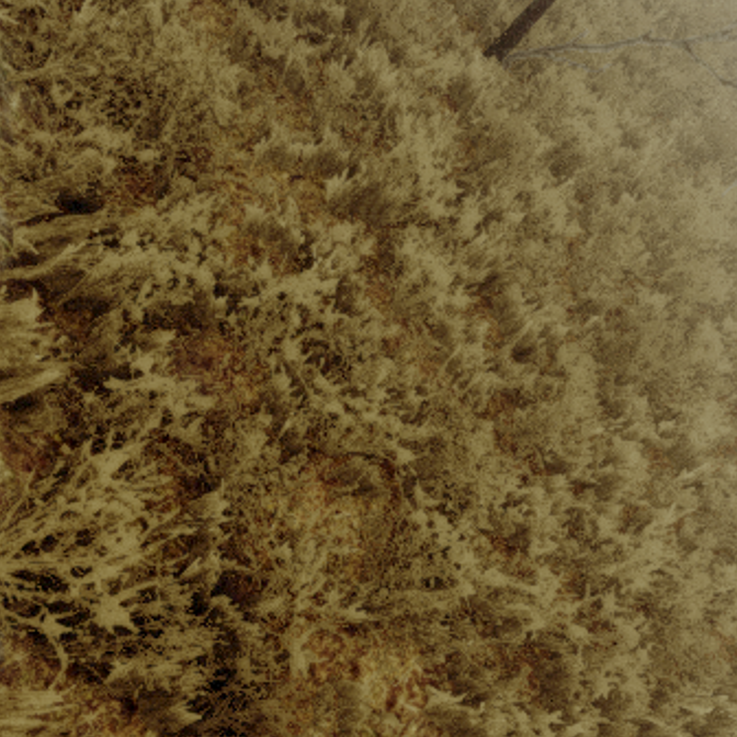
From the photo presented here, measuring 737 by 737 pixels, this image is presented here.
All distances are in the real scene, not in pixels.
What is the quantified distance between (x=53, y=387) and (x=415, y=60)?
3596 mm

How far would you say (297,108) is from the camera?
4.70 m

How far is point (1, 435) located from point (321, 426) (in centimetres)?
143

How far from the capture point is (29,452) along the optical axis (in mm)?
2878

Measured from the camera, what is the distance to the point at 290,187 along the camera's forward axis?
4390mm

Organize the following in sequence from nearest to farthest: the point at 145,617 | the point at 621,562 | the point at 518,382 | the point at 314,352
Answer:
the point at 145,617, the point at 314,352, the point at 621,562, the point at 518,382

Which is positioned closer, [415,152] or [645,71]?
[415,152]

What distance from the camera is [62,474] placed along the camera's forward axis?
286 cm

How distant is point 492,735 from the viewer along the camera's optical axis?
10.5ft

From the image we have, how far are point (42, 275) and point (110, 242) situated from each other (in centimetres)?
39

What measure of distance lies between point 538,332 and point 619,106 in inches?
105

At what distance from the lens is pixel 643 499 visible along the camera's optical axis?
4851 mm

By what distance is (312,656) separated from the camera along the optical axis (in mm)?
3017

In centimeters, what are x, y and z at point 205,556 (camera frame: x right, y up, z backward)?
(-69, -81, -300)

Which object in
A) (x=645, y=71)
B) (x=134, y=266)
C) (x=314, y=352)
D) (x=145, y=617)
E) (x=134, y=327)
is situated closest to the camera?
(x=145, y=617)

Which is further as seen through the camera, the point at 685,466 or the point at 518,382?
the point at 685,466

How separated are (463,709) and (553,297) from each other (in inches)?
123

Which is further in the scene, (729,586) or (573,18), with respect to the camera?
(573,18)

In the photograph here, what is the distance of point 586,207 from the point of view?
5886 millimetres

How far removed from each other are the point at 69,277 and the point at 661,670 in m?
3.80

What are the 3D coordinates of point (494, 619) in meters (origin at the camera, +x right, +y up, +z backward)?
(0.71, -1.41, -3.81)

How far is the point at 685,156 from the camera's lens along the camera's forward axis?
24.2ft

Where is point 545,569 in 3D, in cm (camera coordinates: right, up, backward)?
(91, -104, -350)
